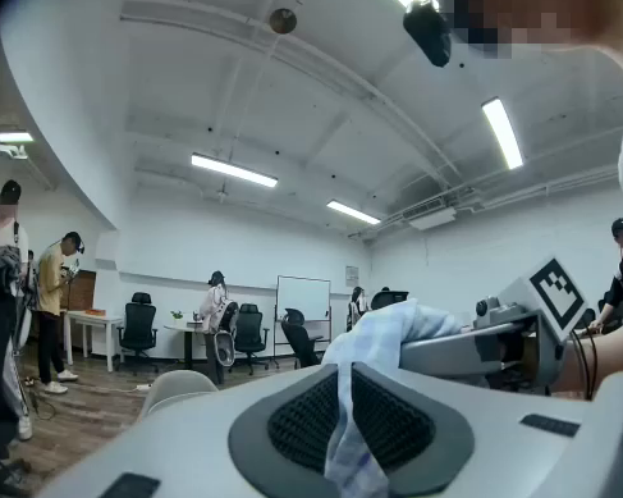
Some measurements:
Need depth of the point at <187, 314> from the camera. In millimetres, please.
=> 2887 millimetres
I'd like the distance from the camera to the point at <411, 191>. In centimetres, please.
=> 331.1 centimetres
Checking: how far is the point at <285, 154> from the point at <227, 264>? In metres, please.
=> 2.063 metres
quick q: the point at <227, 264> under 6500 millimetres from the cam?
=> yes
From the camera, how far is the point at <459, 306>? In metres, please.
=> 2.724 metres
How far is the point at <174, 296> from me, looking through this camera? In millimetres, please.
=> 2873 millimetres
